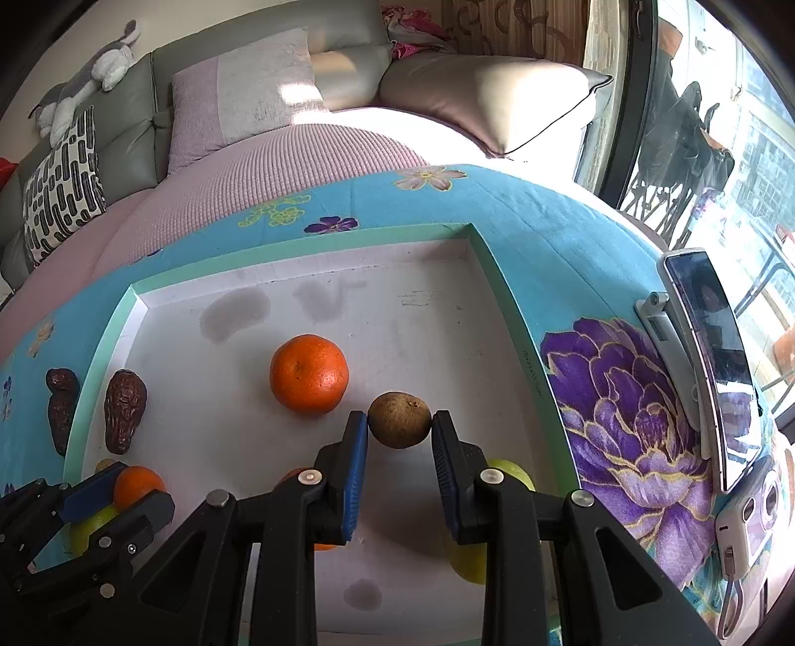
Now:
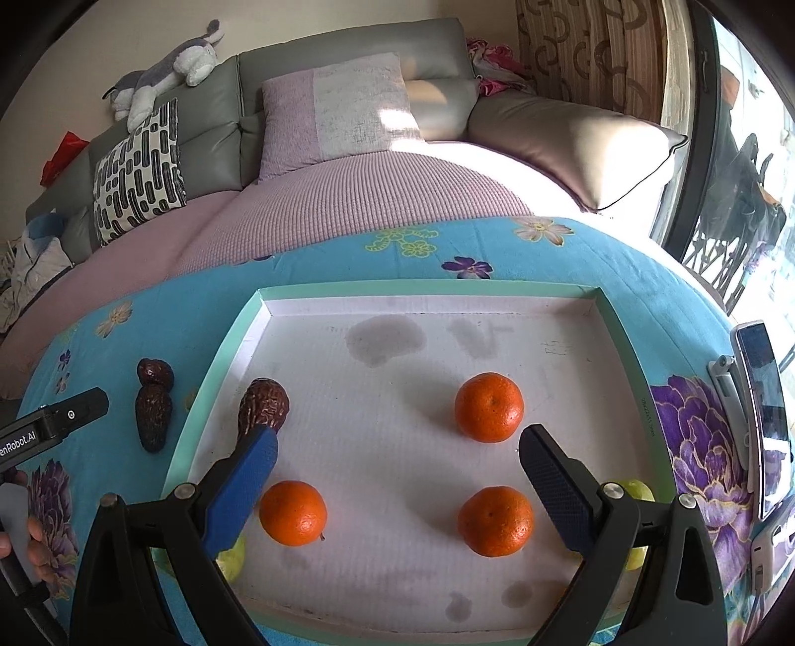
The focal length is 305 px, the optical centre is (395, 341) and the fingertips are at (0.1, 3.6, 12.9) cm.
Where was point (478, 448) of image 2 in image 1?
[308, 421]
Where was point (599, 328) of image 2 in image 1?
[476, 270]
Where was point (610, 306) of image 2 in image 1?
[483, 243]
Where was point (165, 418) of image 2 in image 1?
[70, 423]
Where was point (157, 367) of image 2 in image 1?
[60, 376]
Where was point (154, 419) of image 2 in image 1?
[60, 423]
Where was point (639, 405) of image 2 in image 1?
[521, 358]
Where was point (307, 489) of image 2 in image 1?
[140, 472]
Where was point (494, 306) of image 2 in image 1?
[346, 261]
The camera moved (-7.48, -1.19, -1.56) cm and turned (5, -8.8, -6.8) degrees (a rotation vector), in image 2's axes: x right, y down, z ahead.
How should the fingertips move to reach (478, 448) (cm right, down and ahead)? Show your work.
In image 1: (308, 421)
Lens distortion: too large to triangulate
Depth: about 16.5 cm
Right of the camera: about 4.8 cm
Down from the camera: about 6.2 cm
Offset = (right, down, depth) - fingertips = (4.8, 6.2, 16.5) - (0.1, 3.6, 12.9) = (4.7, 2.6, 3.6) cm
Is that point where the fingertips would close? no
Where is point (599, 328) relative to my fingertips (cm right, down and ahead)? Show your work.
In image 1: (476, 270)
Lens distortion: too large to triangulate
Depth: about 20.3 cm
Right of the camera: about 16.2 cm
Down from the camera: about -1.1 cm
Offset = (right, down, depth) - fingertips = (16.2, -1.1, 20.3) - (0.1, 3.6, 12.9) = (16.1, -4.7, 7.4) cm
Is that point where the fingertips would close? no
